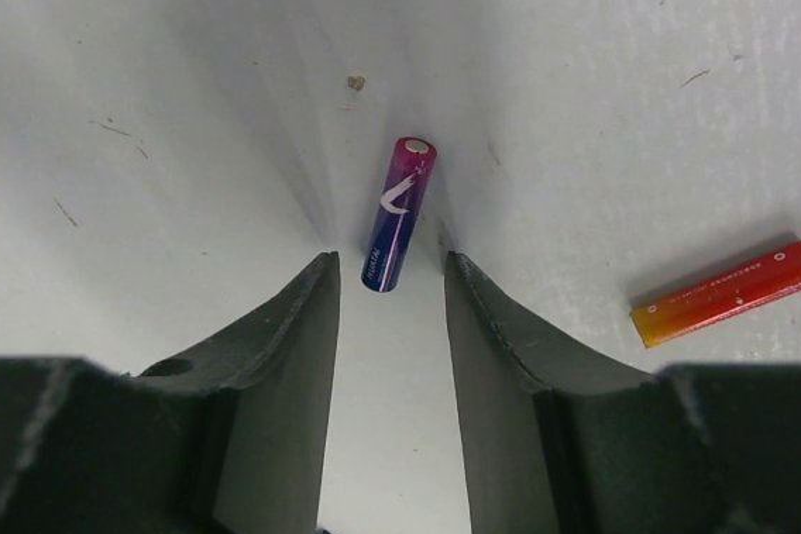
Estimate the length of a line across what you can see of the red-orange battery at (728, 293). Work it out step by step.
Actual span ≈ 1.0 cm
Opposite edges: (720, 272), (736, 314)
Span in the image = sqrt((736 - 720)^2 + (314 - 272)^2) = 45 px
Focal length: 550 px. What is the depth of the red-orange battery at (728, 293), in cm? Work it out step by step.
Depth = focal length * actual span / span in the image = 550 * 1.0 / 45 = 12.2 cm
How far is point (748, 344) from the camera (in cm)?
14.7
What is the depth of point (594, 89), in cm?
12.1
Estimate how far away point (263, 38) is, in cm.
12.9
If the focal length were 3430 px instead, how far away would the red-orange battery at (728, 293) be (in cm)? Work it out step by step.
Depth = focal length * actual span / span in the image = 3430 * 1.0 / 45 = 76.2 cm
